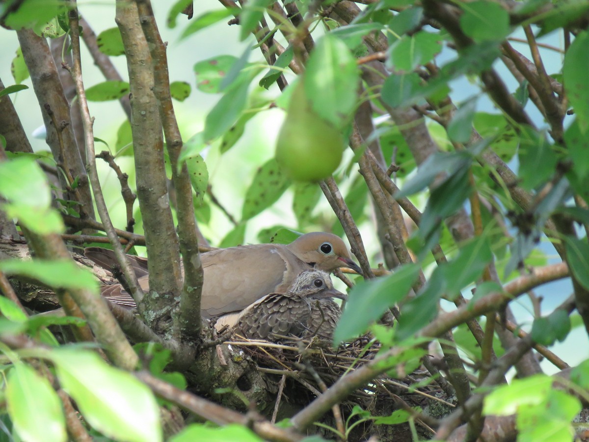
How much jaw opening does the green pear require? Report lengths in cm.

4.6 cm

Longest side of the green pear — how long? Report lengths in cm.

6.8 cm

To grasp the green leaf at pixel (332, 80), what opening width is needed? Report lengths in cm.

3.8 cm

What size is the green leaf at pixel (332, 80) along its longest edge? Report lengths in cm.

6.3 cm

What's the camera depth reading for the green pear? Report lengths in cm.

68.4 cm

